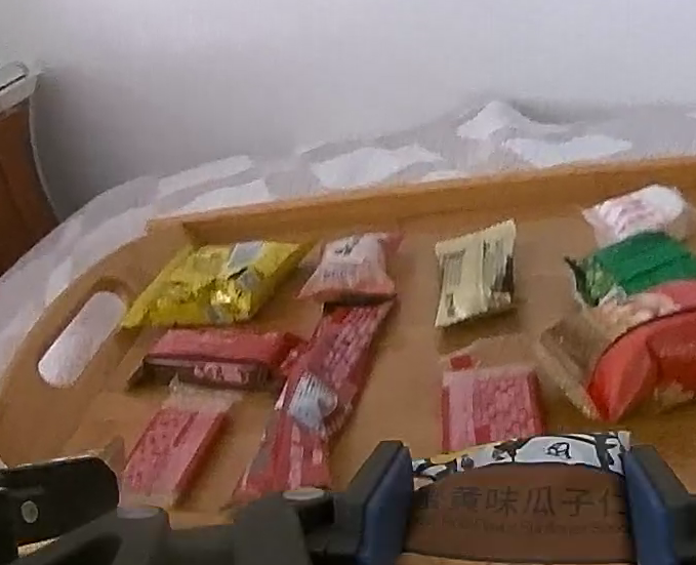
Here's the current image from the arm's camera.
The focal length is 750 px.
greater camera distance (point column 415, row 147, point column 111, row 448) ... point column 415, row 147
point column 299, row 22/point column 392, row 376 farther from lens ... point column 299, row 22
point column 566, row 373 depth from viewpoint (cm) ... 25.3
